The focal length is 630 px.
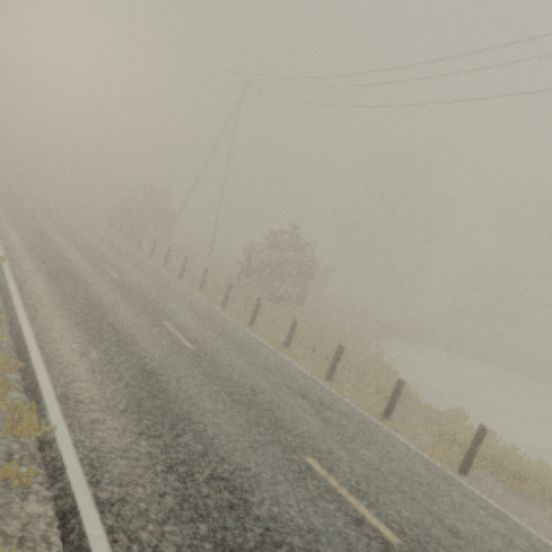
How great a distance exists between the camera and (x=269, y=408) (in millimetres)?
10894

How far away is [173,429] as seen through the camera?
27.1ft

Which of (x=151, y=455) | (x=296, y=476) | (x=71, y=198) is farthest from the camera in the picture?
(x=71, y=198)

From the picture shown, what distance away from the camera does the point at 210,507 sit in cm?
632

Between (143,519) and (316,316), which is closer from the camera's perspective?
(143,519)

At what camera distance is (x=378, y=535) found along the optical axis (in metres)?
7.04

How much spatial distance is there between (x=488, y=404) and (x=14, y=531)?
23.1 metres

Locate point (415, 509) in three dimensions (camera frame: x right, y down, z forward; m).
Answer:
(1.91, 3.24, 8.37)

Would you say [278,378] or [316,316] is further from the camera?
[316,316]

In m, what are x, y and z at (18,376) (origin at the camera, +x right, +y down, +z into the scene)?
(-3.81, 1.50, 8.81)

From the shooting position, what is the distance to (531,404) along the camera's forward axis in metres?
30.1

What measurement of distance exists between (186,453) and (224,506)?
1.29 m

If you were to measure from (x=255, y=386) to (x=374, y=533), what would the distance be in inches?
212

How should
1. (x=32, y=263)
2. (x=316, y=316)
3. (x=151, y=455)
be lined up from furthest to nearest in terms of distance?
(x=316, y=316)
(x=32, y=263)
(x=151, y=455)

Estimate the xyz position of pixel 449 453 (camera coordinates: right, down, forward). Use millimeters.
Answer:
(3532, 3710, 12832)

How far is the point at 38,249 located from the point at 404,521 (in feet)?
54.4

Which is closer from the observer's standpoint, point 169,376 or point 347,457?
point 347,457

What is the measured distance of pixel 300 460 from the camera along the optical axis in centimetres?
868

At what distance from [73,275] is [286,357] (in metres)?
6.59

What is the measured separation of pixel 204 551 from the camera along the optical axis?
17.8 feet

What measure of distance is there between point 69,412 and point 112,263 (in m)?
16.0
